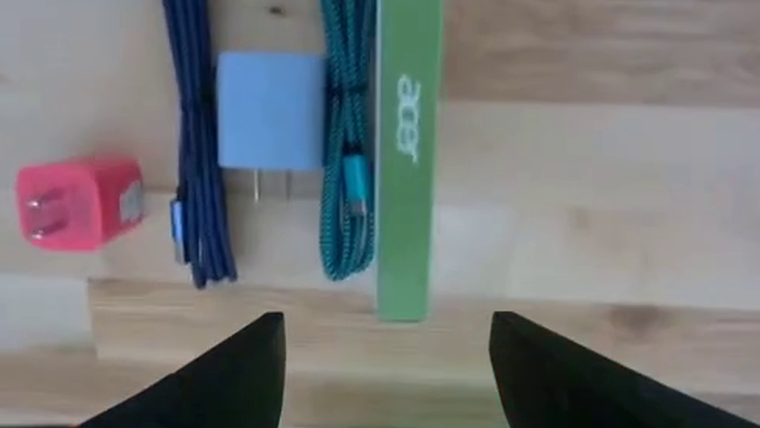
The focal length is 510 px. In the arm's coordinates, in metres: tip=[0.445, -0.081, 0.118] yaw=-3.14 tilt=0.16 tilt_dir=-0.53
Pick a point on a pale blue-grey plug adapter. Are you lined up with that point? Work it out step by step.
Pale blue-grey plug adapter: pixel (266, 111)
Where the gripper would land: (400, 278)
Gap right in the image ≈ -0.054 m
Gap up in the image ≈ 0.046 m
Image right, in the arm's axes = (cos(yaw), sin(yaw)) = (cos(-3.14), sin(-3.14)) = (-1.000, -0.002)
Image up, in the arm's axes = (-sin(yaw), cos(yaw)) = (0.002, -1.000)
Move = gap right × image right + gap up × image up = -0.054 × (-1.000, -0.002) + 0.046 × (0.002, -1.000) = (0.054, -0.046) m
Goal = tip + move = (0.445, -0.081) + (0.054, -0.046) = (0.499, -0.127) m
Length of the move = √(0.054² + (-0.046)²) = 0.071 m
Lined up (within 0.02 m)? 0.071 ≥ 0.02, so no
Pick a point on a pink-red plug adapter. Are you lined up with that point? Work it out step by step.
Pink-red plug adapter: pixel (80, 204)
Where the gripper would land: (400, 278)
Gap right in the image ≈ -0.126 m
Gap up in the image ≈ 0.011 m
Image right, in the arm's axes = (cos(yaw), sin(yaw)) = (cos(-3.14), sin(-3.14)) = (-1.000, -0.002)
Image up, in the arm's axes = (-sin(yaw), cos(yaw)) = (0.002, -1.000)
Move = gap right × image right + gap up × image up = -0.126 × (-1.000, -0.002) + 0.011 × (0.002, -1.000) = (0.126, -0.011) m
Goal = tip + move = (0.445, -0.081) + (0.126, -0.011) = (0.571, -0.092) m
Length of the move = √(0.126² + (-0.011)²) = 0.126 m
Lined up (within 0.02 m)? 0.126 ≥ 0.02, so no
